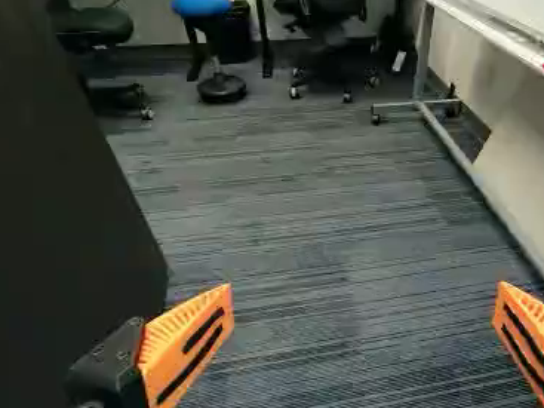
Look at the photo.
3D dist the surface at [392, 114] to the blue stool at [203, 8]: 1.21 m.
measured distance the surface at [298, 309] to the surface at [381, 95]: 1.75 m.
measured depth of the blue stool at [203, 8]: 2.09 m.
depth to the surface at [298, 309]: 1.15 m.
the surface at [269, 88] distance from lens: 2.60 m.
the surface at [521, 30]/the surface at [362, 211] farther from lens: The surface at [362, 211].
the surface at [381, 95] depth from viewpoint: 2.34 m.
